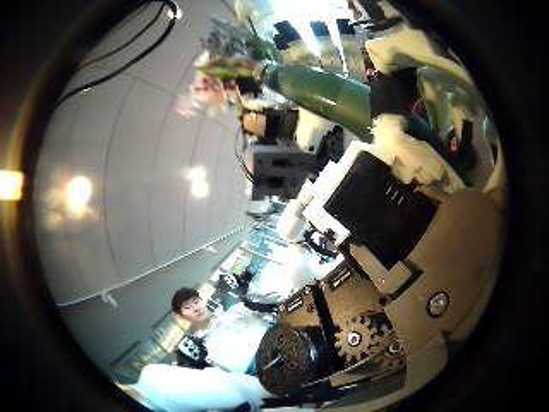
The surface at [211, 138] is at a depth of 5.7 ft.
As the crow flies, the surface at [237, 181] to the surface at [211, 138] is 3.6 ft.
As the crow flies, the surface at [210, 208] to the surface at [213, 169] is 2.2 ft.
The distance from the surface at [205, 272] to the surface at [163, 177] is 6.5 ft.
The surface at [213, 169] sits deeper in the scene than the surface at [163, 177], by 2.4 ft.
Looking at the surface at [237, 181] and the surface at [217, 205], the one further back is the surface at [237, 181].
